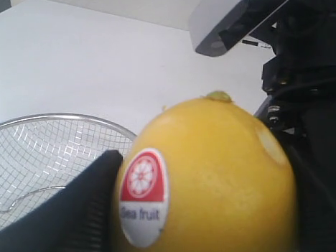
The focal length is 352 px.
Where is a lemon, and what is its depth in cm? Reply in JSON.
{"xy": [215, 175], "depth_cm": 8.4}
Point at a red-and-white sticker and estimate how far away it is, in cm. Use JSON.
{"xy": [144, 199], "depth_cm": 8.4}
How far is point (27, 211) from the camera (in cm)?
34.6
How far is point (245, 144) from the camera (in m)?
0.09
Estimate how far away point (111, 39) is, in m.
0.70
